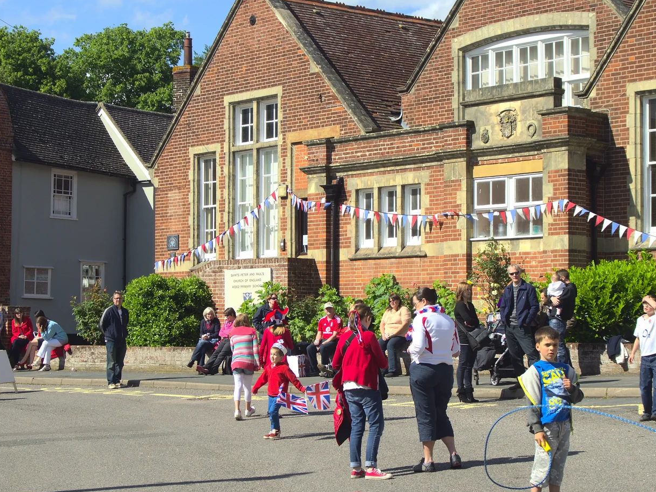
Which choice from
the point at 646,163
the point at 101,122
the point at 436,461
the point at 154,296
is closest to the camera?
the point at 436,461

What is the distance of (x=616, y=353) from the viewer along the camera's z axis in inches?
678

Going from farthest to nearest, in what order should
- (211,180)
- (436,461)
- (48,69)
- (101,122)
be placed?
(48,69) > (101,122) > (211,180) > (436,461)

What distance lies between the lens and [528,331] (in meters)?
14.6

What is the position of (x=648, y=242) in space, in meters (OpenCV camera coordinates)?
(6.41, -0.06, 20.03)

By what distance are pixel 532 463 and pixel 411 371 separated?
57.7 inches

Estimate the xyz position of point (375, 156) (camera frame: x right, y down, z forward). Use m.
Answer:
(1.12, -2.09, 23.45)

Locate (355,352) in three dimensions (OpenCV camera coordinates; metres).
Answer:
(0.27, 1.04, 9.73)

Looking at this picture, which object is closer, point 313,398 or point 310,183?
point 313,398

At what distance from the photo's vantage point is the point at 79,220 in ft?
120

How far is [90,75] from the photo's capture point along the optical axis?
5744 centimetres

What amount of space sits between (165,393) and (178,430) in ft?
18.0

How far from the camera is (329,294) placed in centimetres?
2332

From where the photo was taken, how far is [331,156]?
24.4m

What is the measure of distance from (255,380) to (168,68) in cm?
4052

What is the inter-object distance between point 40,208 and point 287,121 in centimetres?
1251

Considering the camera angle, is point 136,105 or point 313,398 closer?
point 313,398

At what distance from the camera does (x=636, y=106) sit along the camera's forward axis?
67.4 ft

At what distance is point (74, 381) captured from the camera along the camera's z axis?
21.2m

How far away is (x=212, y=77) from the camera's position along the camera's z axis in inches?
1130

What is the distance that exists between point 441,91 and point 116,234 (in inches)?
704

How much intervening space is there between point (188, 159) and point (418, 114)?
7.94m

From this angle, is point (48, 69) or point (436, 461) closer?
point (436, 461)
